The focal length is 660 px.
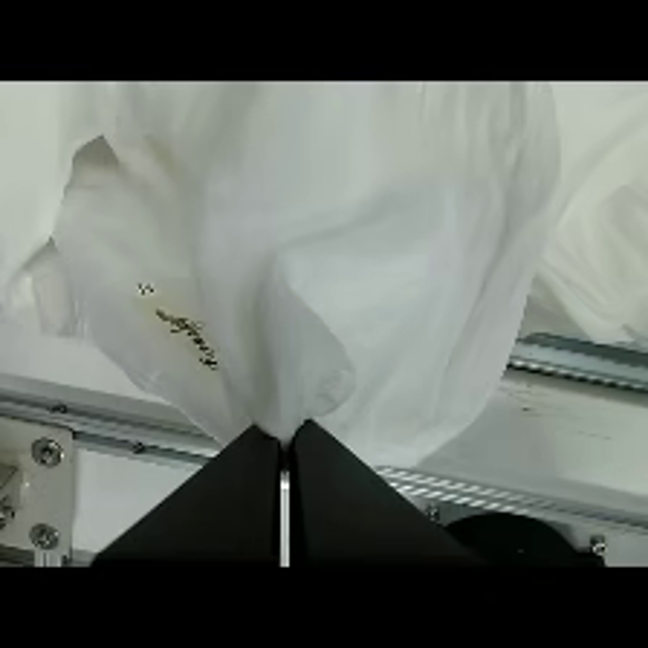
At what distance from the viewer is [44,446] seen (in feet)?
1.415

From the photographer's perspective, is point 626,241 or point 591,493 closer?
point 626,241

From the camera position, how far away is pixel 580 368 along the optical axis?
14.61 inches

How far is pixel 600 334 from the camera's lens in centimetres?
29.8

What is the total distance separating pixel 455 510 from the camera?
41.4cm

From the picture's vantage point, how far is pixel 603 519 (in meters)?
0.406

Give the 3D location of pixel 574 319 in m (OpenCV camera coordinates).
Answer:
(0.130, -0.018, 0.296)

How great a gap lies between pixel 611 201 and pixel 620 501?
0.682ft

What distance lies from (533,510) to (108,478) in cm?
27.1

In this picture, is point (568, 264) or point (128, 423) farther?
point (128, 423)

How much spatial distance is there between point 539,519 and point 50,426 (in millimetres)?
312

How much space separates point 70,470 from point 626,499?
34.8 centimetres

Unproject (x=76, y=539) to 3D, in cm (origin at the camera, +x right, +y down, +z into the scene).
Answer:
(-14.3, 12.6, 46.4)

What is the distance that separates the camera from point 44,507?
450mm

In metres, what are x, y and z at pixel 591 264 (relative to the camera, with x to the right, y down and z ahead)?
(0.132, -0.040, 0.283)

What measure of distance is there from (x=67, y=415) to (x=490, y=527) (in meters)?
0.273

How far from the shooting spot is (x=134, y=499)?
443 millimetres

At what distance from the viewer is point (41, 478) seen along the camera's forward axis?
0.441m

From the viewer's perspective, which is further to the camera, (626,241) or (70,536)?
(70,536)

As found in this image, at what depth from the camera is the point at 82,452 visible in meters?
0.434

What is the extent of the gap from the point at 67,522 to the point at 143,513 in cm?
5.4
